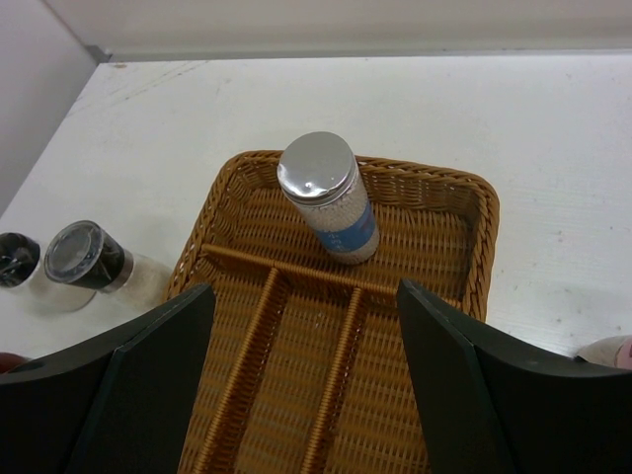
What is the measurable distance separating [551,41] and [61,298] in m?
0.677

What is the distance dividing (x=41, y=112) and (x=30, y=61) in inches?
3.29

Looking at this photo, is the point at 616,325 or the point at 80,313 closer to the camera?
the point at 616,325

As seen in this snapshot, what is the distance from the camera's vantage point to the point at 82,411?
0.224ft

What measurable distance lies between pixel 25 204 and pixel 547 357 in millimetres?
731

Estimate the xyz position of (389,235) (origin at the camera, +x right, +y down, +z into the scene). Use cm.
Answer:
(7.5, -0.5, 41.0)

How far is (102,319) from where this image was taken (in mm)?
469

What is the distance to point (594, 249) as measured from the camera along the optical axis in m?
0.360

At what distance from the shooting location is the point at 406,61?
52.0cm

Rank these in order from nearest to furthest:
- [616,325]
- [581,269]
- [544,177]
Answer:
1. [616,325]
2. [581,269]
3. [544,177]

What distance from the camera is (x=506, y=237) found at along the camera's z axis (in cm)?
38.6

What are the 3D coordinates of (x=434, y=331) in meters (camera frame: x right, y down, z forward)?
(0.031, 0.024, 0.102)

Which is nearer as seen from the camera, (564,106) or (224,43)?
(564,106)

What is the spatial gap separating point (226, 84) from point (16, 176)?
417 mm

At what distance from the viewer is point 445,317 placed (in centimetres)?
10.1

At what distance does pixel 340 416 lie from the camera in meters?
0.346

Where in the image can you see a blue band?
[350, 233]

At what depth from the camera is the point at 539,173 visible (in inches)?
15.96
